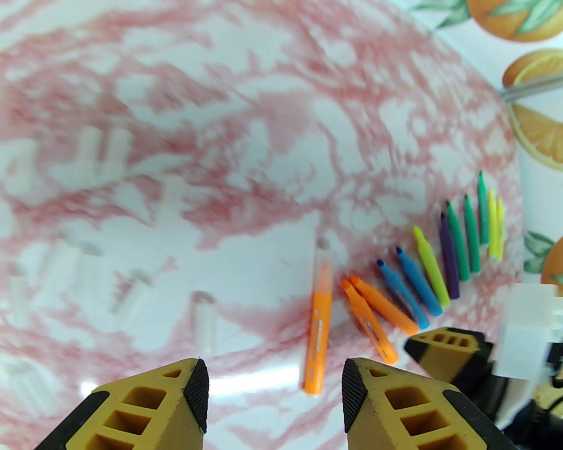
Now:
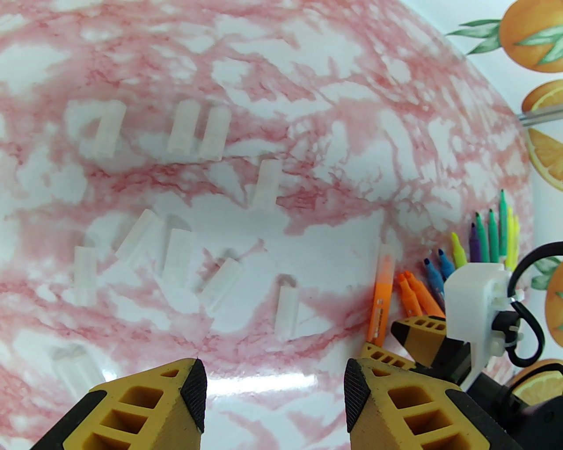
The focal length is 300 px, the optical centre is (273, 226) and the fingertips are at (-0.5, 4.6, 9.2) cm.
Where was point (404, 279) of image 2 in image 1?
[350, 285]
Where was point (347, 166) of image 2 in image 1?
[269, 168]
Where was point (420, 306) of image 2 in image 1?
[374, 313]
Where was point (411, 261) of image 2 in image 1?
[361, 264]
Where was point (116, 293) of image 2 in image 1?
[46, 316]
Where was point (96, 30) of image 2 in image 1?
[17, 69]
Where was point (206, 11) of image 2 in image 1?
[116, 28]
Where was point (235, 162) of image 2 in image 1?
[140, 181]
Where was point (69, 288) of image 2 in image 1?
[11, 312]
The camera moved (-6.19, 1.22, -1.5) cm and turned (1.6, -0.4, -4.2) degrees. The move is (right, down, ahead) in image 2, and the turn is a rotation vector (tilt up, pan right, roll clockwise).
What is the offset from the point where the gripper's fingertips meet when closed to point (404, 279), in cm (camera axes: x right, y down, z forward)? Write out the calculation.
Same point in image 1: (350, 285)
Lens distortion: too large to triangulate
Estimated depth ≈ 26.2 cm
Right of the camera ≈ 12.5 cm
Down from the camera ≈ 5.0 cm
From the fingertips = (right, down, depth) − fingertips = (12.5, 5.0, 26.2) − (-0.5, 4.6, 9.2) = (13.0, 0.4, 17.0) cm
Is that point where the fingertips would close? no
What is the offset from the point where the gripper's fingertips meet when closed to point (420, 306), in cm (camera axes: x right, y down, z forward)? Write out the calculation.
Same point in image 1: (374, 313)
Lens distortion: too large to triangulate
Estimated depth ≈ 27.6 cm
Right of the camera ≈ 15.3 cm
Down from the camera ≈ 8.4 cm
From the fingertips = (right, down, depth) − fingertips = (15.3, 8.4, 27.6) − (-0.5, 4.6, 9.2) = (15.8, 3.8, 18.4) cm
Is that point where the fingertips would close? no
